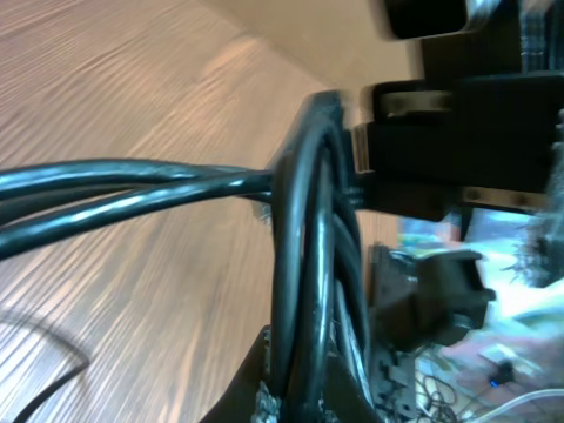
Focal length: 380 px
Estimate the distance between the camera and the spot at x=407, y=384. Roughly is fine.

Measured from the camera, the spot at x=407, y=384 is 44 cm away.

Would the spot at x=180, y=19 be farther from the viewpoint than the spot at x=514, y=348? True or false?

False.

What's the depth to the spot at x=489, y=101? Roughly is fine.

Measured from the camera, the spot at x=489, y=101 is 15 cm away.

depth of the spot at x=49, y=291
Roughly is fine.

In this image, the depth of the spot at x=49, y=291 is roughly 35 cm.

If I drew a straight line from the spot at x=407, y=384 to the spot at x=514, y=348, how long would it be? Roughly is fine.

The spot at x=514, y=348 lies at a distance from the spot at x=407, y=384 of about 126 cm.

How far is the spot at x=28, y=42 from me, looking through this camera? Roughly is fine.

Looking through the camera, the spot at x=28, y=42 is about 51 cm away.

Tell me the distance from the viewpoint to the spot at x=76, y=283. Roughly is fine.

The picture puts the spot at x=76, y=283 at a depth of 37 cm.

